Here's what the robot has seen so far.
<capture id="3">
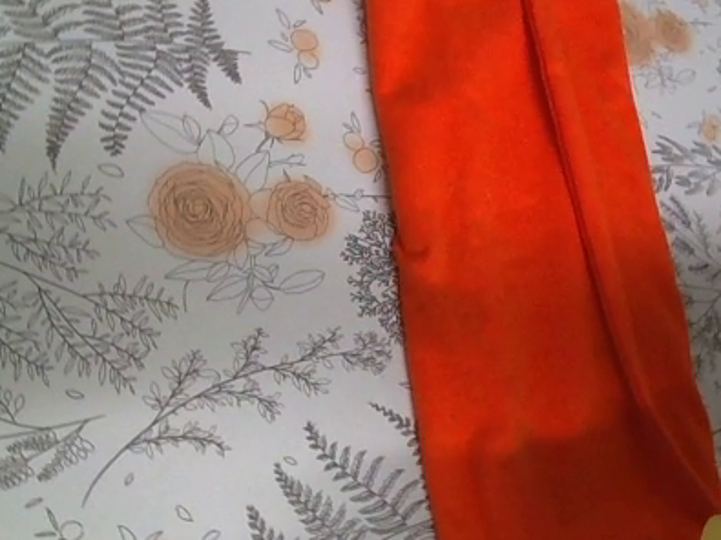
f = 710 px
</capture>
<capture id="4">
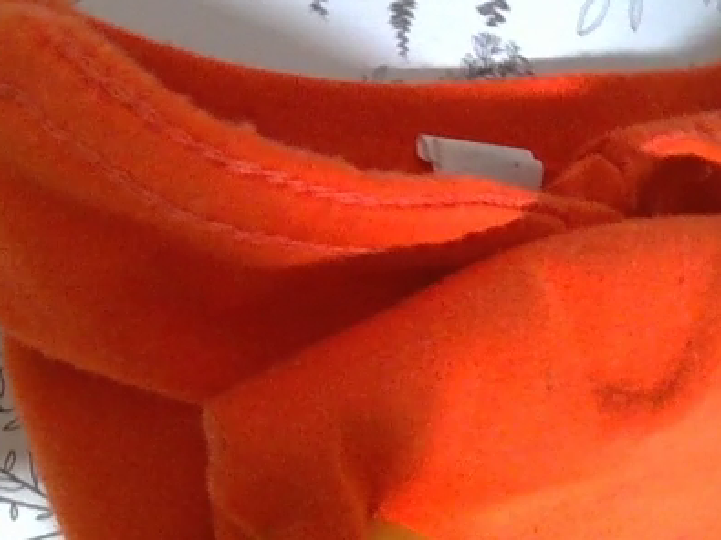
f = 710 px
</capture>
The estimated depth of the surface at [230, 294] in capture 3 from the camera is 26.9 cm.
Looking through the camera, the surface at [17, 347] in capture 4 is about 10.0 cm away.
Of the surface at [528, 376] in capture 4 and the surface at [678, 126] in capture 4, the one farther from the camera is the surface at [678, 126] in capture 4.
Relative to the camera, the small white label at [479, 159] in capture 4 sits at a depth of 13.7 cm.
